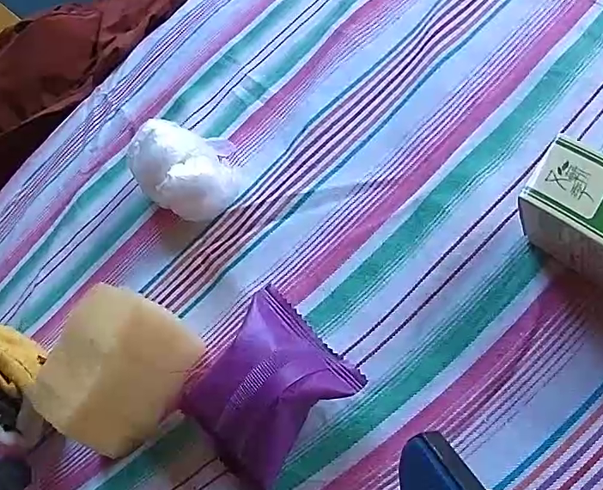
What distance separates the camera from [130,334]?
19.2 cm

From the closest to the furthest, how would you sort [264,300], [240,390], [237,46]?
[240,390]
[264,300]
[237,46]

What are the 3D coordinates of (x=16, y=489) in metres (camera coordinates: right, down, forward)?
(-0.136, 0.122, 0.213)

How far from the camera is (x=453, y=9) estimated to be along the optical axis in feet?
0.85

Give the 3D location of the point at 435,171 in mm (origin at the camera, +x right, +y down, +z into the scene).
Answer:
(59, -32, 223)

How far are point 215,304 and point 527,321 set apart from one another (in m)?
0.14

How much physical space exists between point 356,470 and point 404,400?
0.03m

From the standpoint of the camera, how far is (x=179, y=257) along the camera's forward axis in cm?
26.8

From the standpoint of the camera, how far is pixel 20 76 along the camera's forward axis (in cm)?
46.2

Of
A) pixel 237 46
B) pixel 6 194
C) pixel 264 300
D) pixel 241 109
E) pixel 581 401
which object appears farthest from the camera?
pixel 6 194

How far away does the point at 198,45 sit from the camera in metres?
0.35

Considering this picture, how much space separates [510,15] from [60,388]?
275 mm

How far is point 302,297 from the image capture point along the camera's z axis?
22.6cm

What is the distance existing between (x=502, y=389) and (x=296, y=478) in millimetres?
82

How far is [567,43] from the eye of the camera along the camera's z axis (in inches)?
8.59

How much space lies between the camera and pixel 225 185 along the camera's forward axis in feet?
0.85

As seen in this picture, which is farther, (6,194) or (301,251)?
(6,194)

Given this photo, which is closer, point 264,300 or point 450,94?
point 264,300

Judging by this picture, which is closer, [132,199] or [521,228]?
[521,228]

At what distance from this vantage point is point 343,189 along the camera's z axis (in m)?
0.24

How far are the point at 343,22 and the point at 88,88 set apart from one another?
27.2 cm

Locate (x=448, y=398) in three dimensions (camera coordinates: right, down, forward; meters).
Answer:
(0.054, 0.052, 0.177)

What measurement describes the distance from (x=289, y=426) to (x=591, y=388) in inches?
4.25
